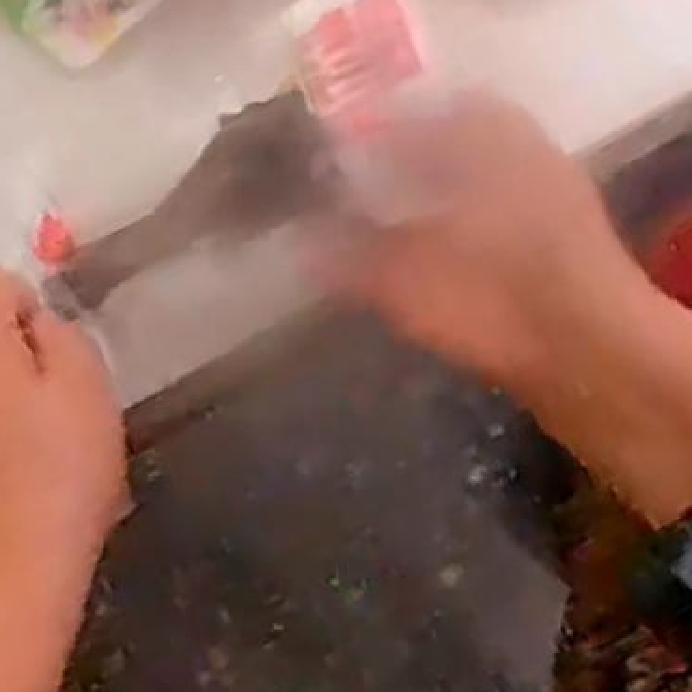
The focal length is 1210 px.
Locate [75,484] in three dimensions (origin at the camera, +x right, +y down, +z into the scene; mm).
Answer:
(-77, 39, 349)

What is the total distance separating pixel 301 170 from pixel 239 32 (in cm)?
12.6

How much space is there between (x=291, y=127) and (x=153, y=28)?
0.132m

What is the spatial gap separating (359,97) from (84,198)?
144 millimetres

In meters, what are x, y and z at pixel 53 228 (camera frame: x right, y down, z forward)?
(-0.099, -0.040, 0.408)

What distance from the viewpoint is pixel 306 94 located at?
1.245 ft

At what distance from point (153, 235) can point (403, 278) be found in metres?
0.089

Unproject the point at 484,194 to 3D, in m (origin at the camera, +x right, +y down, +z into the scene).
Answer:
(0.041, -0.045, 0.361)

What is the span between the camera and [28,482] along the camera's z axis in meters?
0.343

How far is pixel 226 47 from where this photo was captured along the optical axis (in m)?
0.482

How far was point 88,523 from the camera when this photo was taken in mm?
348

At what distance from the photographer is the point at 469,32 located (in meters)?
0.465

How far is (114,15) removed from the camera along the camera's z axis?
0.468 metres

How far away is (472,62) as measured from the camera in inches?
18.35

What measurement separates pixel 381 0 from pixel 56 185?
0.162m

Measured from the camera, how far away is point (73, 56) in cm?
46.5

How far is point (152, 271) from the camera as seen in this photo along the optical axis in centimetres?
40.7
